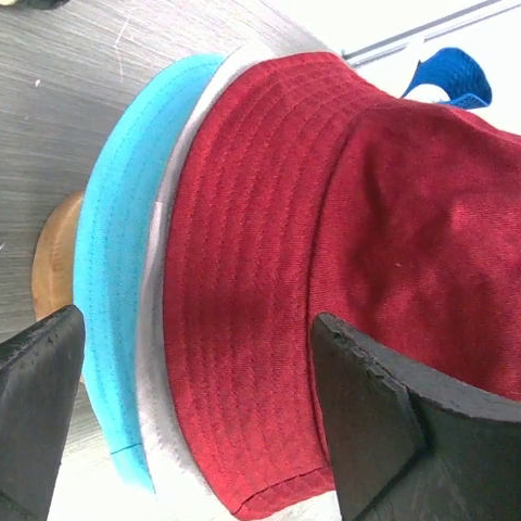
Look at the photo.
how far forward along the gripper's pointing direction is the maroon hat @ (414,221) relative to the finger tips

2.8 centimetres

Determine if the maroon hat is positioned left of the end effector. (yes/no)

no

